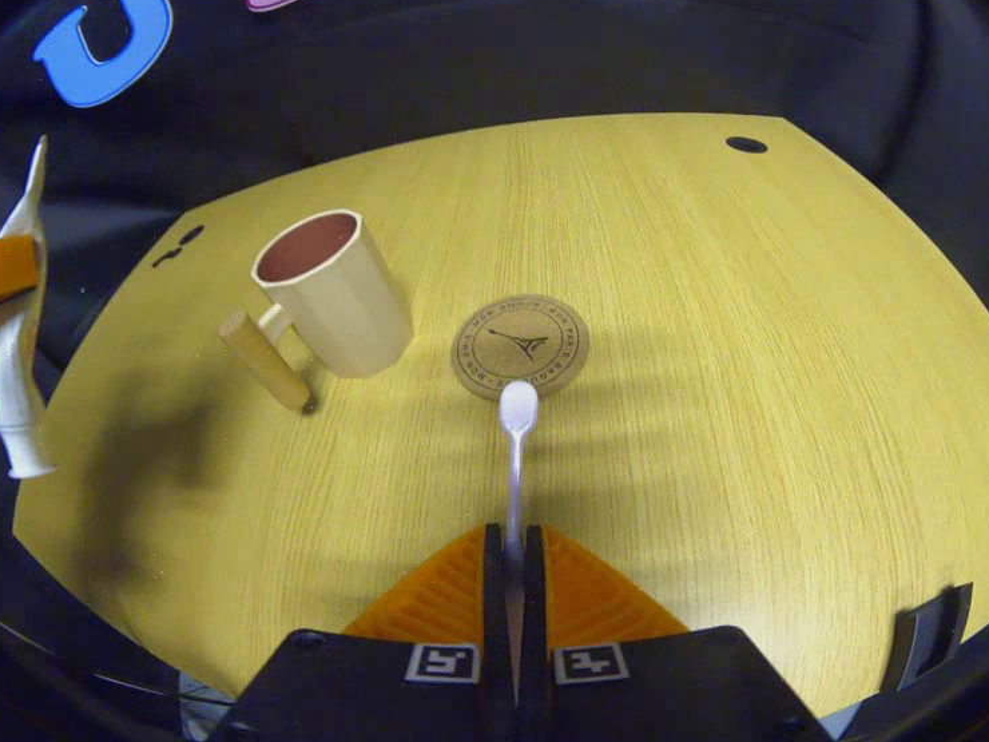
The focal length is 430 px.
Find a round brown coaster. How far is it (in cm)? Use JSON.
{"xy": [521, 340], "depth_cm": 28.7}
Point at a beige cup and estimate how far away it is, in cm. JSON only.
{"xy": [318, 270], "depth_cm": 21.9}
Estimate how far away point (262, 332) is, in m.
0.22
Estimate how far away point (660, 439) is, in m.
0.22
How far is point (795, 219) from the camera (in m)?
0.31
